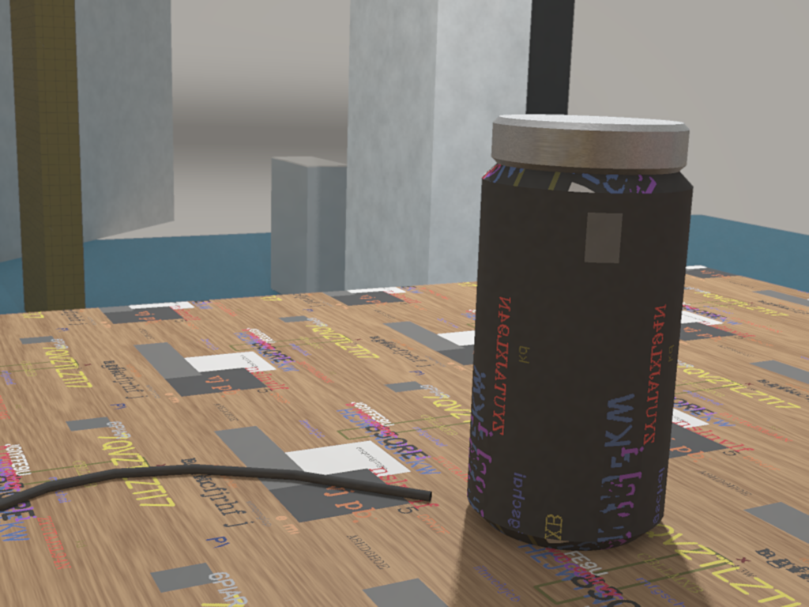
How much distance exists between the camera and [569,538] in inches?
13.20

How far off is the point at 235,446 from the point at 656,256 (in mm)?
194

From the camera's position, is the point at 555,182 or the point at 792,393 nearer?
the point at 555,182

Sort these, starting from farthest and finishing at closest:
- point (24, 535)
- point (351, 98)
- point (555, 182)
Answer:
point (351, 98)
point (24, 535)
point (555, 182)

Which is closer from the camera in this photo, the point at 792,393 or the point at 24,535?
the point at 24,535

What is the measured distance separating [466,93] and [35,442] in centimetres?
170.6

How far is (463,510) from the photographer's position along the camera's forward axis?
0.372m

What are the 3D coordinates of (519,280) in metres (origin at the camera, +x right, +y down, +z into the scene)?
(0.036, -0.007, 0.326)

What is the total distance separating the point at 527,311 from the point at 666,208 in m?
0.052

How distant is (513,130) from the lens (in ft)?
1.063

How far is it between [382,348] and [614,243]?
0.282m

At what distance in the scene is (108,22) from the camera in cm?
481.2

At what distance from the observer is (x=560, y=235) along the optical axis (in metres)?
0.316

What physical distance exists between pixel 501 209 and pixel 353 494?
0.403ft

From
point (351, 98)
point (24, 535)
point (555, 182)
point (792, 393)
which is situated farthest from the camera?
point (351, 98)

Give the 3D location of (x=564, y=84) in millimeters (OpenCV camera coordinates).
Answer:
(523, -717, 3439)

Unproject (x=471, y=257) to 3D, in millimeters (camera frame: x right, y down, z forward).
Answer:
(135, -93, 2126)

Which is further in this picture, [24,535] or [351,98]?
[351,98]

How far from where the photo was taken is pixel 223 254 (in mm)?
4609

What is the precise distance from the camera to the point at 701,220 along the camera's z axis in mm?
6205

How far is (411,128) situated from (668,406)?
181.1cm

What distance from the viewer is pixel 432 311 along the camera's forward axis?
0.678 meters

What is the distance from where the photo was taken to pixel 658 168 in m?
0.317
